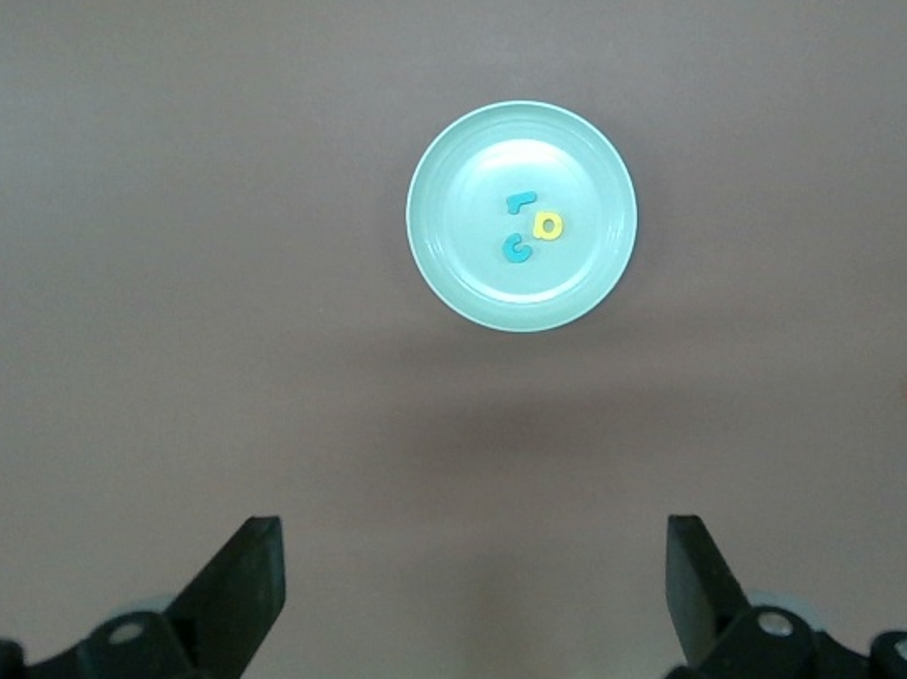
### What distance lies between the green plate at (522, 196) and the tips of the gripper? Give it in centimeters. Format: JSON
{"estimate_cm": 43.0}

